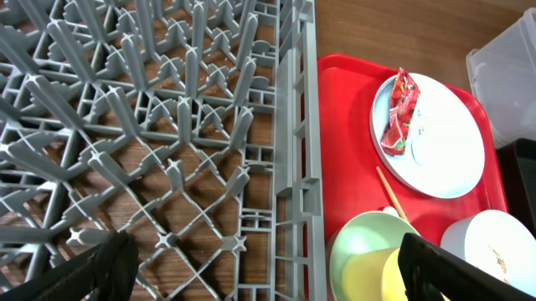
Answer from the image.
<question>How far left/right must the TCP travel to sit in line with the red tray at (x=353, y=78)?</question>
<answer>The lateral move that lines the hand up with the red tray at (x=353, y=78) is 12.2 cm to the right.</answer>
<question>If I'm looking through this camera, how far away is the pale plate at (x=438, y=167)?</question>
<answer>The camera's distance to the pale plate at (x=438, y=167) comes out to 37.5 cm.</answer>
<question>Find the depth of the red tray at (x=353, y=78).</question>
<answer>The red tray at (x=353, y=78) is at a depth of 39.0 cm.</answer>
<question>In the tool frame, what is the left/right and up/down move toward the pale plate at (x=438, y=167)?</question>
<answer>Aligning the claw with the pale plate at (x=438, y=167) in the gripper's frame takes 23.6 cm to the right and 11.3 cm down.</answer>
